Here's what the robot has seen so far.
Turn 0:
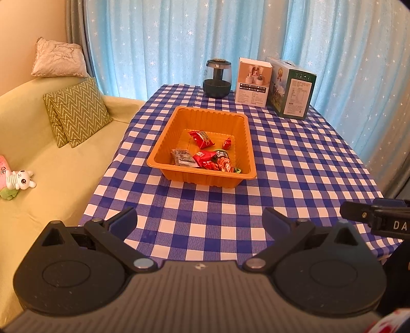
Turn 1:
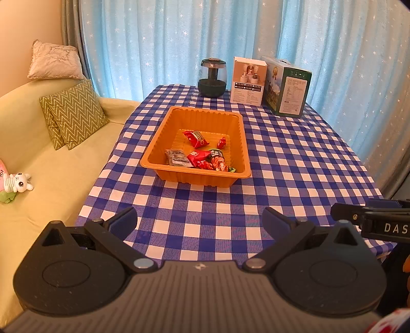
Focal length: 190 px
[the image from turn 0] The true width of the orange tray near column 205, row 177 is 8.5 inches.
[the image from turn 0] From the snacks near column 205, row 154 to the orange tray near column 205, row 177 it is 3.1 inches.
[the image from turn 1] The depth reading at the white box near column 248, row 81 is 27.9 inches.
